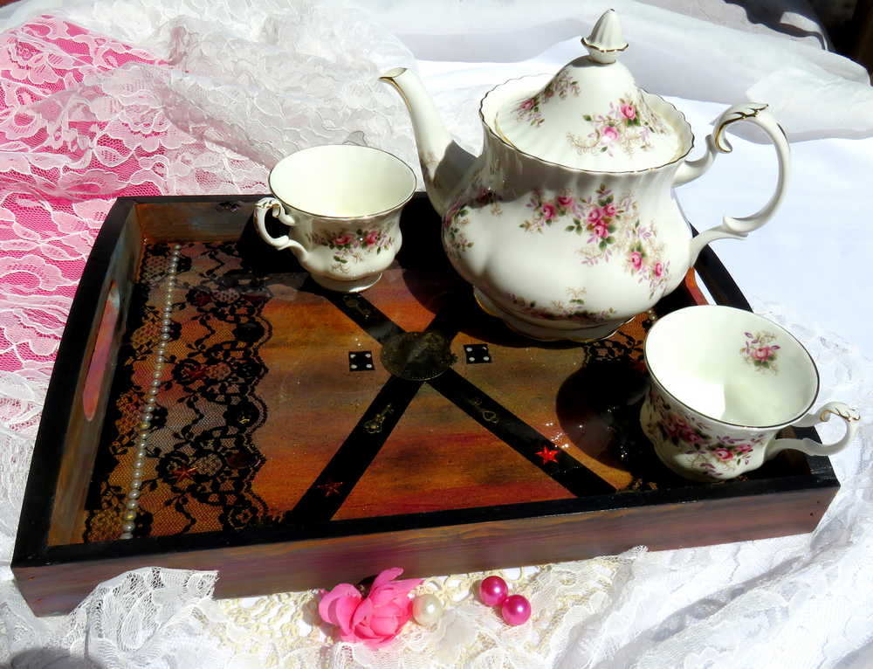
The estimated width of the teapot lid is 0.09 m.
Tip to tip, the wooden serving tray measures about 0.42 m.
Side to side, the width of the teacup at 731,393 is about 0.12 m.
